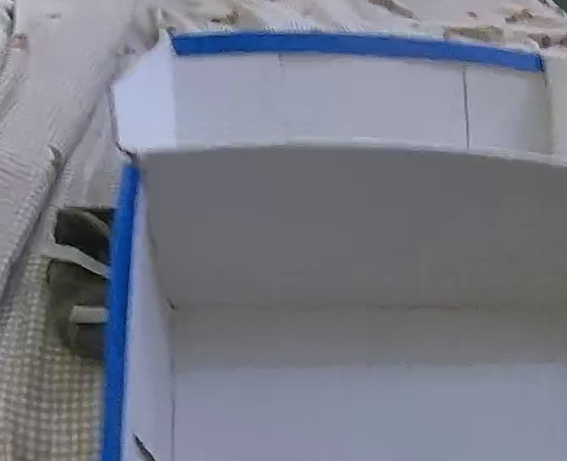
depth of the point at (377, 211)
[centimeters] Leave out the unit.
25.1

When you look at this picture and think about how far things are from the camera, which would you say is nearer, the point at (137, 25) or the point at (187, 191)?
point at (187, 191)

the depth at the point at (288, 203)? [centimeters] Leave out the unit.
24.2

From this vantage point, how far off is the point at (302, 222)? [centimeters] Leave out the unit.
25.4

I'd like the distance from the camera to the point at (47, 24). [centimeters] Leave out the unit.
61.4

